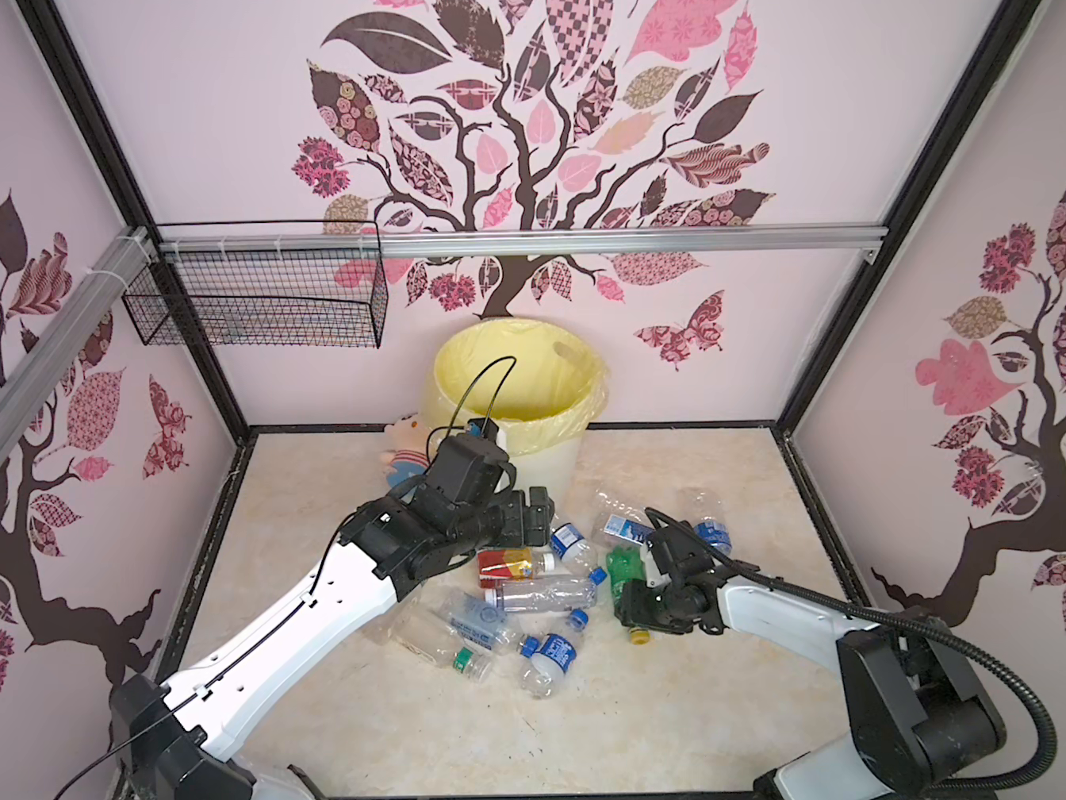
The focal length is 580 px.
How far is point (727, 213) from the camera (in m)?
0.943
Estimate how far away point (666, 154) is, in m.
0.865
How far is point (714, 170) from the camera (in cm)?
88.5
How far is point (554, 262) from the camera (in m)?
1.006
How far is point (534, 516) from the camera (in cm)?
65.2
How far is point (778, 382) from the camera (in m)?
1.263
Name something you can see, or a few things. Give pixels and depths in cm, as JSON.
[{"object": "black wire mesh basket", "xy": [319, 296], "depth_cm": 81.0}]
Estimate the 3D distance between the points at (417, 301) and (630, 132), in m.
0.438
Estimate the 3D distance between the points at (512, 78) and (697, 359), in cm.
63.3
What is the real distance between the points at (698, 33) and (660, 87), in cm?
7.0
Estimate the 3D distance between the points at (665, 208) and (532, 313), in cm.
28.2
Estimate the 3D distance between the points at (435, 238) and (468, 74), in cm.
23.4
